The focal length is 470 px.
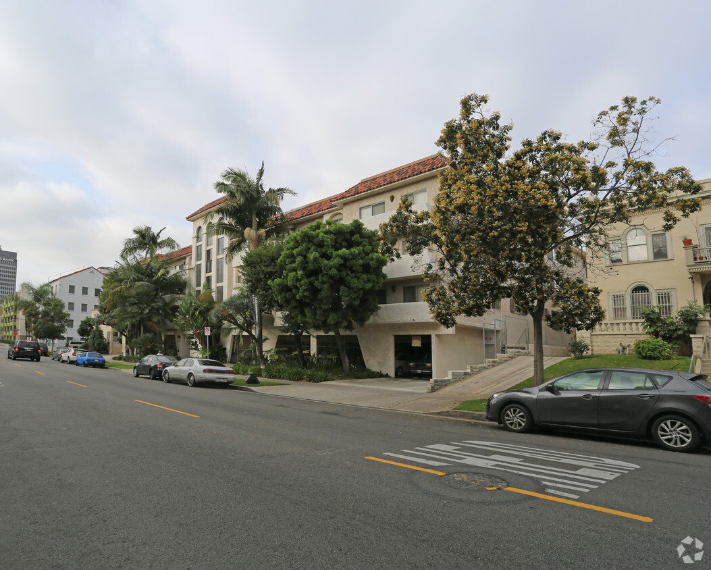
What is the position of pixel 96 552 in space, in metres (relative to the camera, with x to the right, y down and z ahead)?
(-2.11, 2.18, 3.82)

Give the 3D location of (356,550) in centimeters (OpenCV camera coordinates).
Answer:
(1, 216, 382)

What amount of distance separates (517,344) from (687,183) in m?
16.0

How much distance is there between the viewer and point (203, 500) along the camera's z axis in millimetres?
5031

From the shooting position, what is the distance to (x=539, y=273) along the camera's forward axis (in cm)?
1206

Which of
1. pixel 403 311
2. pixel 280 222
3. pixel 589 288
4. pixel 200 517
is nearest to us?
pixel 200 517

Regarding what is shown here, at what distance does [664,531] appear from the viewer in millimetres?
4281

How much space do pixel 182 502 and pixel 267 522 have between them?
114 centimetres

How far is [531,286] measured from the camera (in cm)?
1227

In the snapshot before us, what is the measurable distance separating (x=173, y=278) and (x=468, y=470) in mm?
39047

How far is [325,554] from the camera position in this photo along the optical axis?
12.3 feet

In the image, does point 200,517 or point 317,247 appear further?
point 317,247

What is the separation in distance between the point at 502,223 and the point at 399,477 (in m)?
7.69

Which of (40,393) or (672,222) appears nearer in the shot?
(672,222)

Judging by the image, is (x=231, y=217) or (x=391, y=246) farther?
(x=231, y=217)

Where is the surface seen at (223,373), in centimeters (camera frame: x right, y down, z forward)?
(-566, 382, 2019)

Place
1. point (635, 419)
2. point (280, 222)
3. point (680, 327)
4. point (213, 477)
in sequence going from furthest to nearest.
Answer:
1. point (280, 222)
2. point (680, 327)
3. point (635, 419)
4. point (213, 477)

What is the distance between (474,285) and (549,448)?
5.67 meters

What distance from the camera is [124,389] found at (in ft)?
57.1

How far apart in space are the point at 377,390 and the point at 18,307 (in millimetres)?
83813

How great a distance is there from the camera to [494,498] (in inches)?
203

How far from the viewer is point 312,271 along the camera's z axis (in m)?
21.1

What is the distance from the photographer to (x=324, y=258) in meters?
21.0
